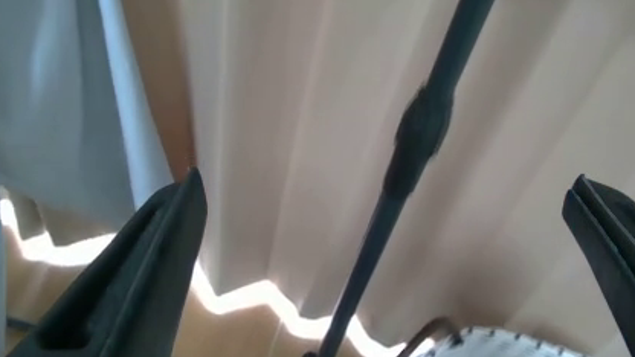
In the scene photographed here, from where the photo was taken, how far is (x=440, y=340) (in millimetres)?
568

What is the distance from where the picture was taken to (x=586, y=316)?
0.781 m

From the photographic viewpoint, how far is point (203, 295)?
1041 millimetres

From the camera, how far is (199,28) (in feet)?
2.214

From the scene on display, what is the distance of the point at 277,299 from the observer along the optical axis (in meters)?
1.052

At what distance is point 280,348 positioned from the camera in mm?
992

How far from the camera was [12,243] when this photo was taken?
1.053 meters

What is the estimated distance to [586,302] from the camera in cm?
76.7

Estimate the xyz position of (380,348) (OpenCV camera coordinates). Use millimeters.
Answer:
(133, 351, 1003)

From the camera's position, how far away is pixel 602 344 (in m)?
0.811
